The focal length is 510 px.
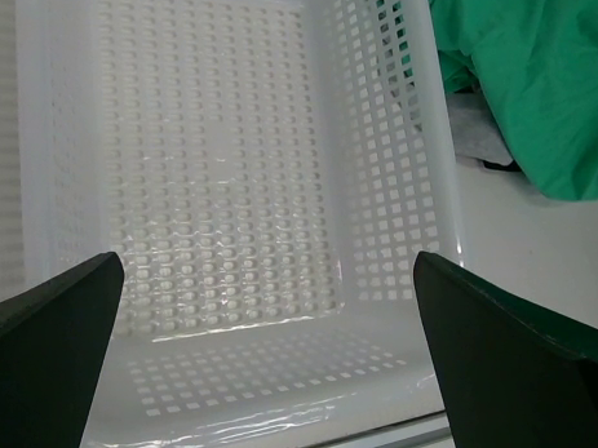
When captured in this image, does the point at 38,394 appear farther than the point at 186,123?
No

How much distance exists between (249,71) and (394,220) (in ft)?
0.54

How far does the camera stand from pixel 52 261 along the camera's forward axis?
233mm

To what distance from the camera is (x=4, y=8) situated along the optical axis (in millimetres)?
329

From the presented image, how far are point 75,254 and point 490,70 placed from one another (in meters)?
0.36

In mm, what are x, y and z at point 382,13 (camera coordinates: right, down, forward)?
(64, -160, 381)

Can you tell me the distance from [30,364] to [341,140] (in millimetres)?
343

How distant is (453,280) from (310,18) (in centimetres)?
36.7

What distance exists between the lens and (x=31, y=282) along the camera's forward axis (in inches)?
8.99

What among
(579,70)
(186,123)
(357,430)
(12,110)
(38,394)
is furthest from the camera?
(579,70)

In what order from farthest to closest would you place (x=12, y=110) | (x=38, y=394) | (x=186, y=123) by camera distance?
1. (x=186, y=123)
2. (x=12, y=110)
3. (x=38, y=394)

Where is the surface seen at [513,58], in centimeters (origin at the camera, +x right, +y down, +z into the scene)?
(18.2, -14.1, 43.3)

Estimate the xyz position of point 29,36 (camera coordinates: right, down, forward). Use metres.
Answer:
(-0.135, -0.093, 0.240)

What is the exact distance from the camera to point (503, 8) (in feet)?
1.41

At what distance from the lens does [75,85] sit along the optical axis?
31.2 centimetres

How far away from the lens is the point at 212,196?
37.5 cm

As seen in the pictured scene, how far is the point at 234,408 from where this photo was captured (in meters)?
0.27

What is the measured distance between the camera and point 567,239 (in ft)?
1.78

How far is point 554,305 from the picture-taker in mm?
521

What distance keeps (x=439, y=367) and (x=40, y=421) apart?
0.307 feet

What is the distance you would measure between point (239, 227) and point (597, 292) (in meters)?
0.40

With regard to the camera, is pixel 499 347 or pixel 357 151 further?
pixel 357 151

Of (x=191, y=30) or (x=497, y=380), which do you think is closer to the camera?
(x=497, y=380)
